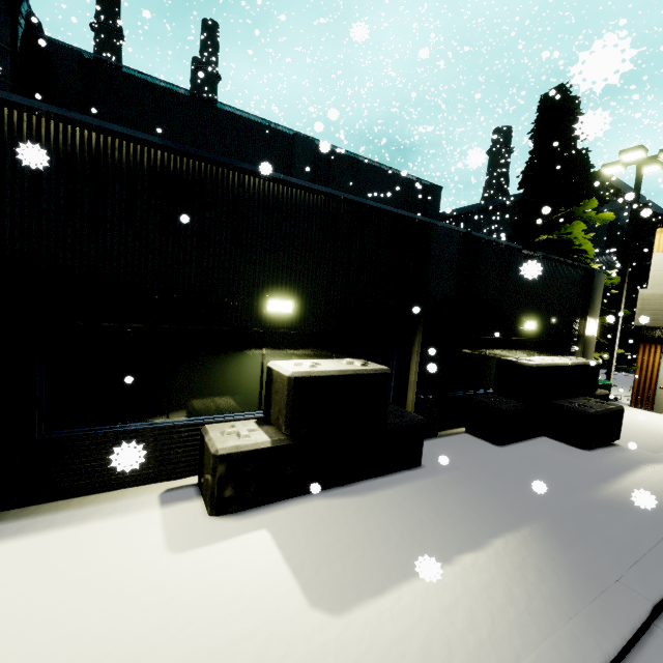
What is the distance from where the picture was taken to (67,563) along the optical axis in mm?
3518

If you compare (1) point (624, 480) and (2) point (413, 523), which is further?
(1) point (624, 480)

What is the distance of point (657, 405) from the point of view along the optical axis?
13594 mm

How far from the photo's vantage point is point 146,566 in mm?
3572

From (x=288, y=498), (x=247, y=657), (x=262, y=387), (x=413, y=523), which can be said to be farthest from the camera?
(x=262, y=387)

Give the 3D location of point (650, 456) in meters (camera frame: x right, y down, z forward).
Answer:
(7.97, 3.12, 8.29)

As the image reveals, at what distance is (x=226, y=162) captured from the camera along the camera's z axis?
4898 mm

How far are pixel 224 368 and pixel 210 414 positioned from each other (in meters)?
0.80

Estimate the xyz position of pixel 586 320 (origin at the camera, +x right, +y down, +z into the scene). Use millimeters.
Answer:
(8913, -380, 11570)

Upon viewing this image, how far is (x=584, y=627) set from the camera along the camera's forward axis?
10.6 ft

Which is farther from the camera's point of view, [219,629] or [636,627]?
[636,627]

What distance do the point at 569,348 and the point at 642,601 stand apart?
31.6 feet

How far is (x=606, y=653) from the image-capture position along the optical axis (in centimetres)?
300

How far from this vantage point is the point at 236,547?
3945 mm

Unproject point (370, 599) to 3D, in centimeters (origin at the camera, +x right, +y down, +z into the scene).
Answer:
(40, 273, 338)

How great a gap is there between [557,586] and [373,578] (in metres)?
2.10

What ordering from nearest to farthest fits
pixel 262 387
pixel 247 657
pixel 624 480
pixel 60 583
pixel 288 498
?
pixel 247 657, pixel 60 583, pixel 288 498, pixel 262 387, pixel 624 480

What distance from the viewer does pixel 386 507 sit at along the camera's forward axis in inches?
198

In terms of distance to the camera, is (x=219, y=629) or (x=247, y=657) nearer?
(x=247, y=657)

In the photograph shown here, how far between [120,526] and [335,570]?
2.70 meters

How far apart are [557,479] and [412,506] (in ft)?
11.1

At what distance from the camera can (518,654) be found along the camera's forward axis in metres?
2.95

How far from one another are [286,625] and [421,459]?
4004 mm
